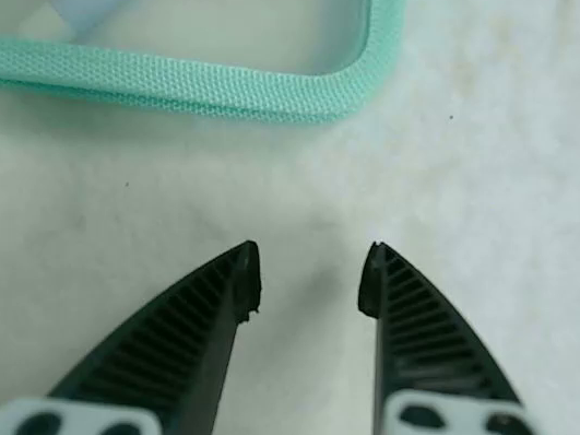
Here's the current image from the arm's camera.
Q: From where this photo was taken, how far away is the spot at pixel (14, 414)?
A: I'd say 7.2 cm.
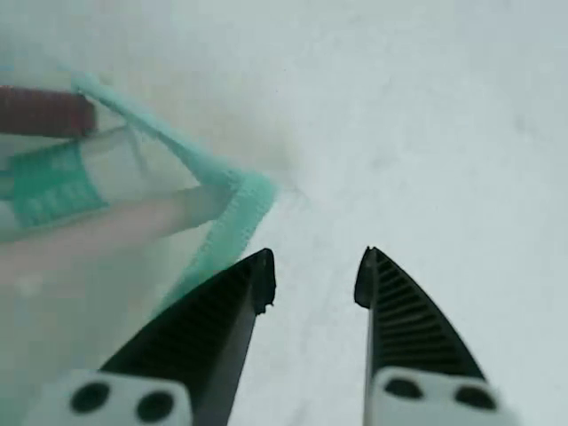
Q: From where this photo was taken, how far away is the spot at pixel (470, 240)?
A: I'd say 21.1 cm.
